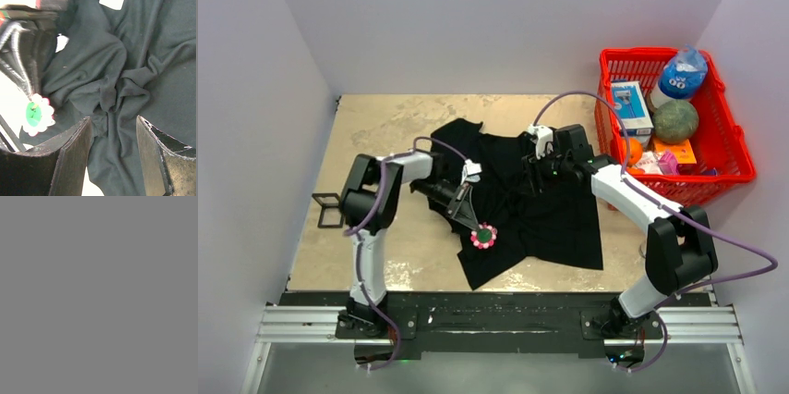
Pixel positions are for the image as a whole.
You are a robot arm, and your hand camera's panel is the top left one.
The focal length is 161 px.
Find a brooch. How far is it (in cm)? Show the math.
Location: (36, 114)
Edges: (37, 133), (43, 97)
Apparent size = sqrt((43 - 37)**2 + (133 - 97)**2) = 36 px
Real size ~ 6.0 cm
Depth = focal length * real size / apparent size = 161 * 6.0 / 36 = 26.8 cm
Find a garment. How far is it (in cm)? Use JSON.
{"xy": [177, 61], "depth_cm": 22.4}
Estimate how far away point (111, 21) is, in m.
0.244
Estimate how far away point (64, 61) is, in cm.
27.0
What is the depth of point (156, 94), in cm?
24.3
